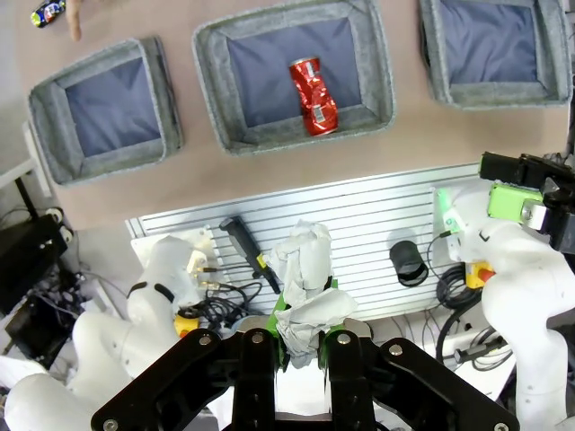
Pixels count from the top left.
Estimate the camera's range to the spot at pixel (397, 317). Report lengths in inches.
38.9 inches from the camera.
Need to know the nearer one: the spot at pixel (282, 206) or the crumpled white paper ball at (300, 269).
I'd say the crumpled white paper ball at (300, 269).
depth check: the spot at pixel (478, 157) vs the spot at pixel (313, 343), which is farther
That would be the spot at pixel (478, 157).
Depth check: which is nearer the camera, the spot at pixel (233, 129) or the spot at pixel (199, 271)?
The nearer one is the spot at pixel (233, 129).
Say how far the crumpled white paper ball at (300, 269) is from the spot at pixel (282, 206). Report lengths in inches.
About 26.4 inches, straight-line.
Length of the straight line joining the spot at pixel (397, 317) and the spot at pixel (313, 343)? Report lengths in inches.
Close to 38.2 inches.
